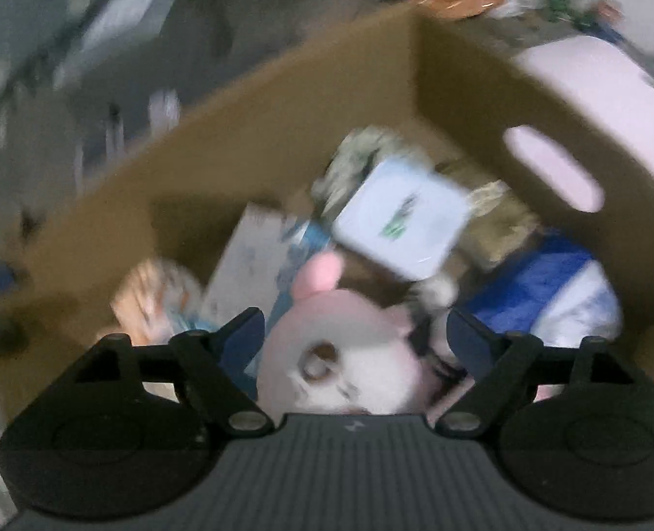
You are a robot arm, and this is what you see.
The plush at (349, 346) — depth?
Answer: 18.3 cm
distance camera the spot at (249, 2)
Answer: 120.1 cm
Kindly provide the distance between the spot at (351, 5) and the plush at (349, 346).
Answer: 132.5 cm
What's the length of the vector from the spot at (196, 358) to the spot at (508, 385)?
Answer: 7.0 cm
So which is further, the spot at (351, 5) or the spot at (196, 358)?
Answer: The spot at (351, 5)
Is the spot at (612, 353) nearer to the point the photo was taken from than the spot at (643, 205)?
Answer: Yep
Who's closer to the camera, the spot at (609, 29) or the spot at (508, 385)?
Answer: The spot at (508, 385)
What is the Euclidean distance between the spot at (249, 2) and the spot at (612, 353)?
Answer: 163.2 cm
